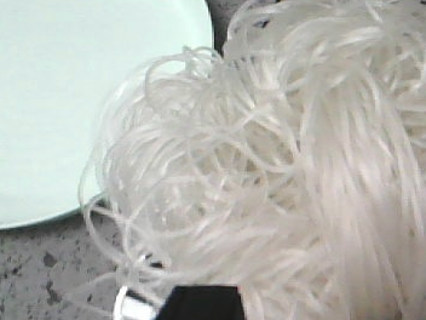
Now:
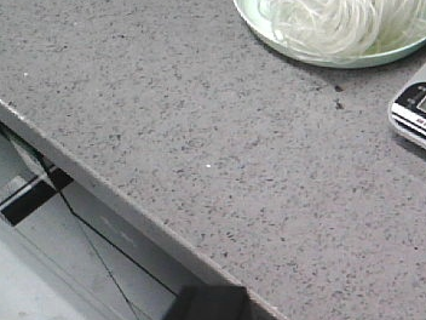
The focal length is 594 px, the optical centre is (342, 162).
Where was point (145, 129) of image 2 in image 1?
out of view
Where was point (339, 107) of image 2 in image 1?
[51, 301]
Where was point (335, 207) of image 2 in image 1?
out of view
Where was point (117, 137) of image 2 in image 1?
out of view
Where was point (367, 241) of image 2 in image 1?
out of view
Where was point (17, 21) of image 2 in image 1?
out of view
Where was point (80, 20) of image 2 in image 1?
out of view
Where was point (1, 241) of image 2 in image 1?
out of view
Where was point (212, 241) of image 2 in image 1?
out of view
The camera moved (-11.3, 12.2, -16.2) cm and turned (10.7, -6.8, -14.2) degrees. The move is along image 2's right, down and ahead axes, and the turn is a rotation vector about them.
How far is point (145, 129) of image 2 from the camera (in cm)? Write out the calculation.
Match in image 1: out of view, so can't triangulate
Estimated depth ≈ 41.1 cm
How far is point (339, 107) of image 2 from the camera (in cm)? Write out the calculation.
Match in image 1: (51, 301)
Lens distortion: small
With the camera's turn undone = (51, 301) rotated by (-10.7, 6.8, 14.2) degrees = (83, 343)
Parallax in x = 83 - 339 = -256 px
Pixels from centre = 83 - 342 = -259 px
Depth = (focal length · move right - pixels from centre · move ahead) / parallax = (594 · (-11.3) - (-259) · (-16.2)) / (-256) = (-6712.2 - 4195.8) / (-256) = -10908 / (-256) = 42.6 cm
